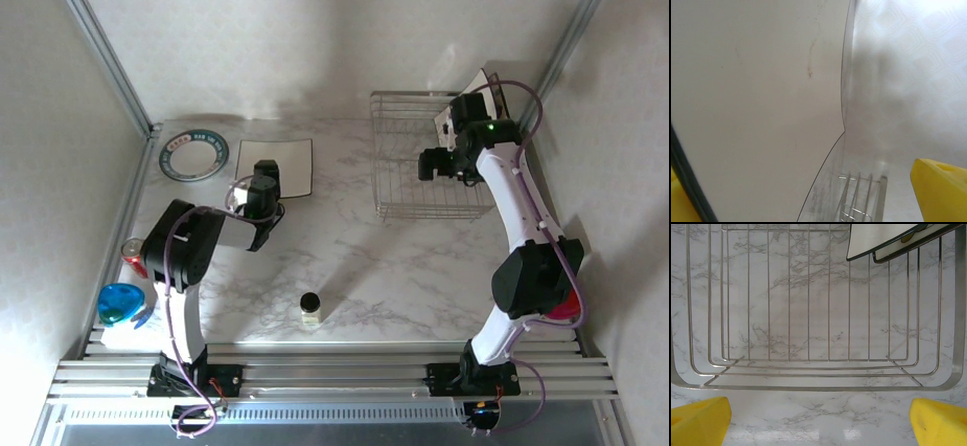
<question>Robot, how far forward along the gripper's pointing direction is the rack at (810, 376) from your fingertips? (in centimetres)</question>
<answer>The approach depth from the fingertips to the rack at (810, 376) is about 16.4 centimeters.</answer>
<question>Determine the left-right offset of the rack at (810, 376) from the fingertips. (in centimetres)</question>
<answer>Laterally, the rack at (810, 376) lies away from the gripper tips by 1.6 centimeters left.</answer>
